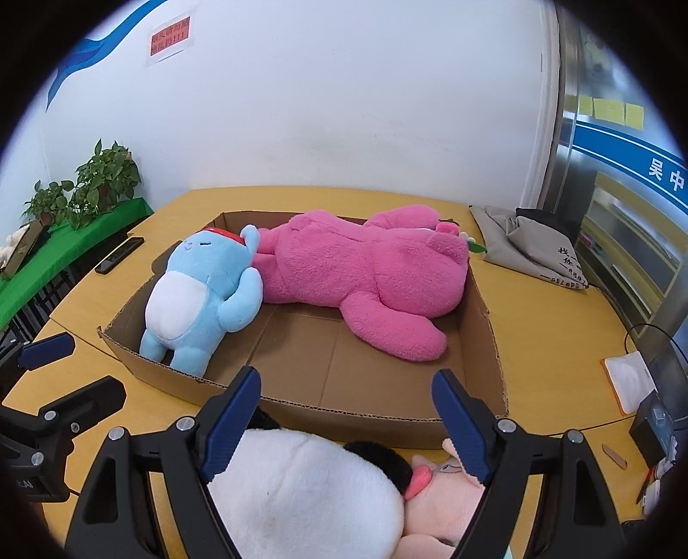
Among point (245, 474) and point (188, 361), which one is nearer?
point (245, 474)

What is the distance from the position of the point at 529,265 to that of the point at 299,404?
567mm

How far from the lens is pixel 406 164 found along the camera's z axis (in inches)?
30.84

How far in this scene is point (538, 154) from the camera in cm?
64.2

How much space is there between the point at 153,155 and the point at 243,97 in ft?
1.75

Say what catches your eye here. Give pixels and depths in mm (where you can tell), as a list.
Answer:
- big pink plush [366, 267]: 334 mm
- black phone [119, 255]
- shallow cardboard box [353, 415]: 184 mm
- blue plush [198, 293]: 267 mm
- pale pink plush [447, 499]: 127 mm

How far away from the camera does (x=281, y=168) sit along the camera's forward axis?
0.85 meters

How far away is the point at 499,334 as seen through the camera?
36.1 centimetres

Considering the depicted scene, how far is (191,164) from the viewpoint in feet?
2.80

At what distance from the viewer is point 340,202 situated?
2.466 ft

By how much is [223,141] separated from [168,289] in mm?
823

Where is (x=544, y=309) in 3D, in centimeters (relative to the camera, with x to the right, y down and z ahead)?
(38.5, 2.4, 40.9)

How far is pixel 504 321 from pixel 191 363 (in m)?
0.46

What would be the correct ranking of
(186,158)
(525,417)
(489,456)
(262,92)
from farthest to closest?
(186,158) → (262,92) → (525,417) → (489,456)

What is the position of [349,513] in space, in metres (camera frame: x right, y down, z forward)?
(0.002, 0.127, 0.117)

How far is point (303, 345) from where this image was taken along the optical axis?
1.091 ft

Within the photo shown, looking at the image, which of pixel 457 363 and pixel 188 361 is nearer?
pixel 188 361

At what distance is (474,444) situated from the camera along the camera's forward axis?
0.07m
